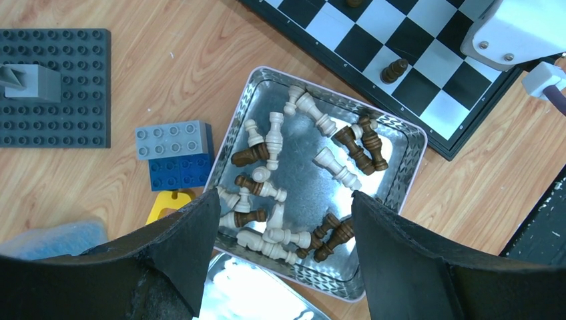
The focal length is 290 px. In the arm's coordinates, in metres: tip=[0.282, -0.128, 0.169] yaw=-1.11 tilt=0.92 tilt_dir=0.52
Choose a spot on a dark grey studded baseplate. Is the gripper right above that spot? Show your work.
Dark grey studded baseplate: pixel (67, 123)
Going straight down, the gripper lands at: (297, 183)
Error right in the image ≈ -0.247 m
Error up in the image ≈ 0.060 m
Image right, in the arm's axes = (cos(yaw), sin(yaw)) = (cos(-1.11), sin(-1.11)) = (0.445, -0.896)
Image up, in the arm's axes = (-sin(yaw), cos(yaw)) = (0.896, 0.445)
Move = error right × image right + error up × image up = -0.247 × (0.445, -0.896) + 0.060 × (0.896, 0.445) = (-0.056, 0.248) m
Target = tip + move = (0.282, -0.128) + (-0.056, 0.248) = (0.226, 0.120) m
Length of the move = √((-0.056)² + 0.248²) = 0.254 m
Lined up (within 0.02 m)? 0.254 ≥ 0.02, so no
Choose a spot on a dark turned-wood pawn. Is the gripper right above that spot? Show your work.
Dark turned-wood pawn: pixel (344, 136)
Going straight down, the gripper lands at: (297, 183)
Error right in the image ≈ 0.046 m
Error up in the image ≈ 0.048 m
Image right, in the arm's axes = (cos(yaw), sin(yaw)) = (cos(-1.11), sin(-1.11)) = (0.445, -0.896)
Image up, in the arm's axes = (-sin(yaw), cos(yaw)) = (0.896, 0.445)
Move = error right × image right + error up × image up = 0.046 × (0.445, -0.896) + 0.048 × (0.896, 0.445) = (0.063, -0.020) m
Target = tip + move = (0.282, -0.128) + (0.063, -0.020) = (0.345, -0.148) m
Length of the move = √(0.063² + (-0.020)²) = 0.066 m
Lined up (within 0.02 m)? 0.066 ≥ 0.02, so no
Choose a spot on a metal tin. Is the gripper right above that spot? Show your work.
Metal tin: pixel (319, 196)
Going straight down, the gripper lands at: (297, 183)
Error right in the image ≈ 0.023 m
Error up in the image ≈ -0.014 m
Image right, in the arm's axes = (cos(yaw), sin(yaw)) = (cos(-1.11), sin(-1.11)) = (0.445, -0.896)
Image up, in the arm's axes = (-sin(yaw), cos(yaw)) = (0.896, 0.445)
Move = error right × image right + error up × image up = 0.023 × (0.445, -0.896) + (-0.014) × (0.896, 0.445) = (-0.002, -0.027) m
Target = tip + move = (0.282, -0.128) + (-0.002, -0.027) = (0.280, -0.155) m
Length of the move = √((-0.002)² + (-0.027)²) = 0.027 m
Lined up (within 0.02 m)? 0.027 ≥ 0.02, so no
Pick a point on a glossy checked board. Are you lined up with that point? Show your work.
Glossy checked board: pixel (446, 93)
Going straight down, the gripper lands at: (297, 183)
Error right in the image ≈ 0.146 m
Error up in the image ≈ 0.092 m
Image right, in the arm's axes = (cos(yaw), sin(yaw)) = (cos(-1.11), sin(-1.11)) = (0.445, -0.896)
Image up, in the arm's axes = (-sin(yaw), cos(yaw)) = (0.896, 0.445)
Move = error right × image right + error up × image up = 0.146 × (0.445, -0.896) + 0.092 × (0.896, 0.445) = (0.147, -0.090) m
Target = tip + move = (0.282, -0.128) + (0.147, -0.090) = (0.429, -0.218) m
Length of the move = √(0.147² + (-0.090)²) = 0.172 m
Lined up (within 0.02 m)? 0.172 ≥ 0.02, so no
